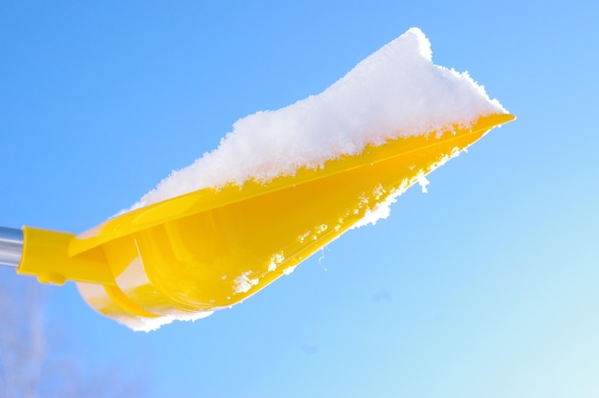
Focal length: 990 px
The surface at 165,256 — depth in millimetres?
about 778 mm
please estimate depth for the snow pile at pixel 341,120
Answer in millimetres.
about 749 mm
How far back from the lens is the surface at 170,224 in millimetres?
about 769 mm
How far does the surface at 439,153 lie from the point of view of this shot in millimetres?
about 746 mm
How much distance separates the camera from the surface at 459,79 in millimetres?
about 739 mm
